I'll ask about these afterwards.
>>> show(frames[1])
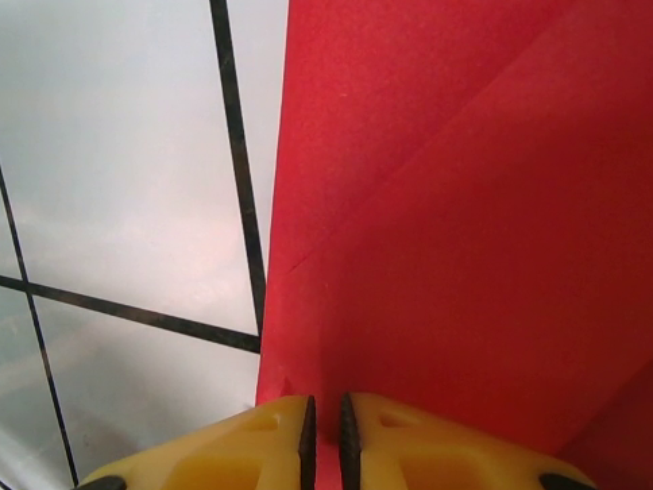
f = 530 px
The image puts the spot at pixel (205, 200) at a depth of 0.102 m.
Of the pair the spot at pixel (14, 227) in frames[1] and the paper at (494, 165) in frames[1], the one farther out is the spot at pixel (14, 227) in frames[1].
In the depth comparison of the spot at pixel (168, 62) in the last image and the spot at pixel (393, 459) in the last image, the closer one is the spot at pixel (393, 459) in the last image.
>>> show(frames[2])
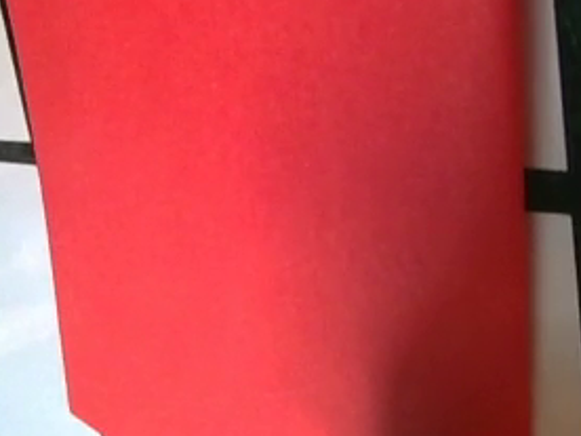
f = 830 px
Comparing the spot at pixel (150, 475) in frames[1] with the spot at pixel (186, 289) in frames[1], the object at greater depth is the spot at pixel (186, 289) in frames[1].
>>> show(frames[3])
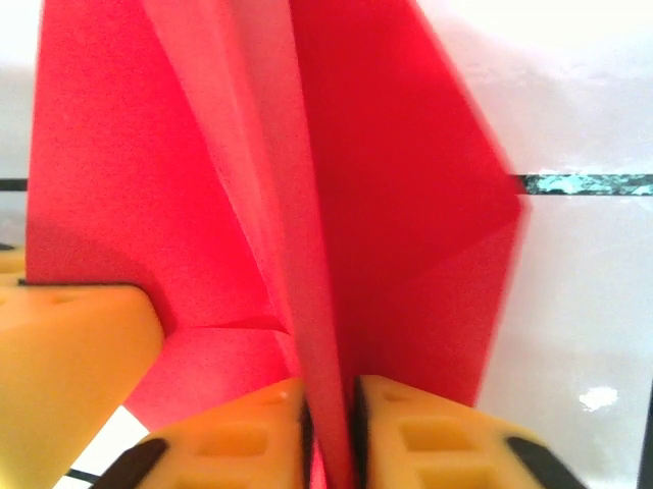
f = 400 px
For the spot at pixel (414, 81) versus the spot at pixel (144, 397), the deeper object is the spot at pixel (144, 397).
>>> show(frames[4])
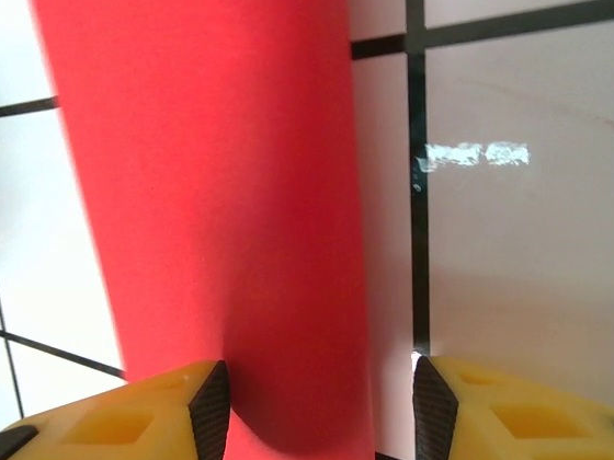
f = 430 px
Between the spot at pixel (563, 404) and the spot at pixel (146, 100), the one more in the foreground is the spot at pixel (563, 404).
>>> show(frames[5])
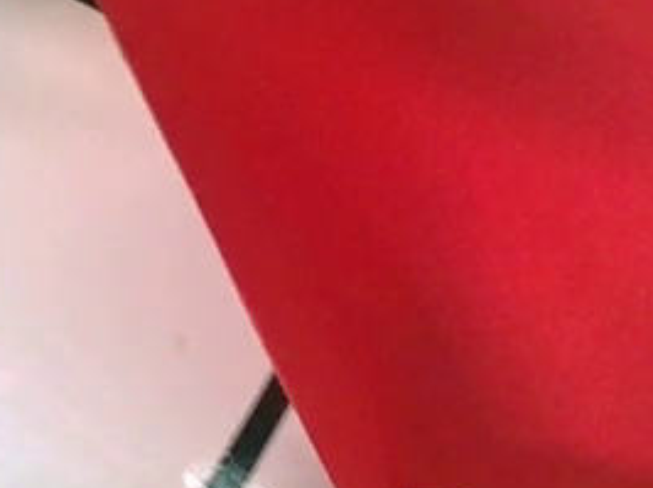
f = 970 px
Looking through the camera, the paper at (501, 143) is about 0.123 m away.
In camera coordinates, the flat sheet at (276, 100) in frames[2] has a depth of 0.092 m.
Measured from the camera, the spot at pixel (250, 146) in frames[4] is 0.091 m away.
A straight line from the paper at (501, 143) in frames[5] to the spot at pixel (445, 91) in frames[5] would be 0.010 m long.
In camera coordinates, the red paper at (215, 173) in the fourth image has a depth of 0.098 m.
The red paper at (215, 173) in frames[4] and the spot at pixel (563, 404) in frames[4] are 0.079 m apart.
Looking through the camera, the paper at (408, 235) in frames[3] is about 0.089 m away.
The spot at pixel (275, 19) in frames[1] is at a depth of 0.081 m.
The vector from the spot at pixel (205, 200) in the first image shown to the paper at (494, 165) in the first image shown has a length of 0.057 m.
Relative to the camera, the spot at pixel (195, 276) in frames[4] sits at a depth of 0.110 m.
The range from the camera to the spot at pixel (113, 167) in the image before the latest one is 0.121 m.
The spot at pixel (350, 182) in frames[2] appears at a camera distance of 0.087 m.
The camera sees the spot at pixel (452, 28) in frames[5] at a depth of 0.127 m.
